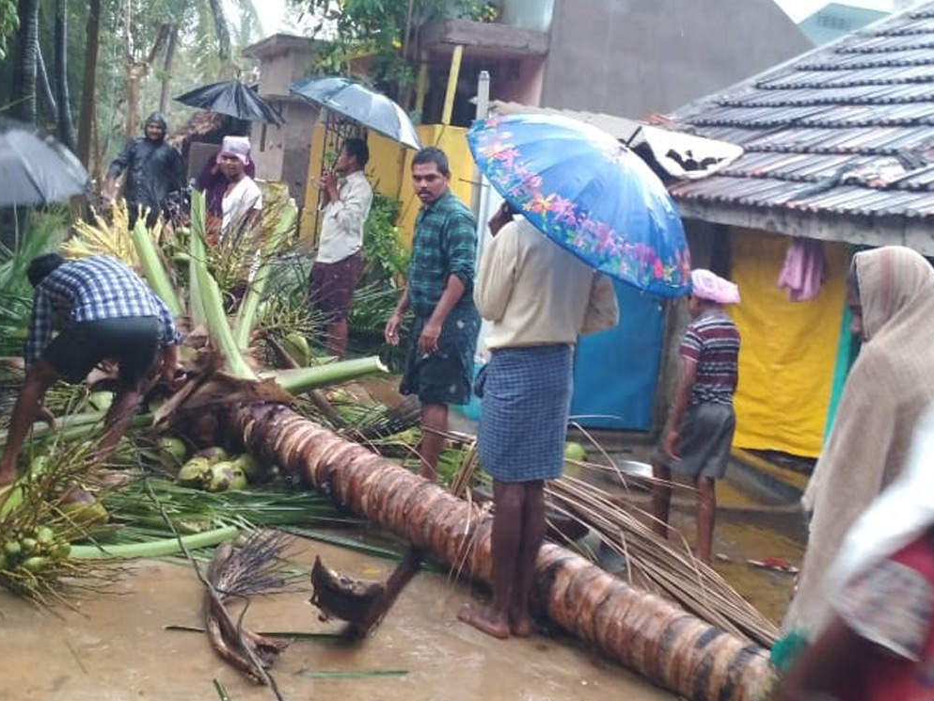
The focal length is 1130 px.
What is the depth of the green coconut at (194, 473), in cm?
549.6
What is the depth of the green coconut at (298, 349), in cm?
695.7
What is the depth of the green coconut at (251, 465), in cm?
591.8
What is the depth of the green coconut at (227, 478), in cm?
554.7
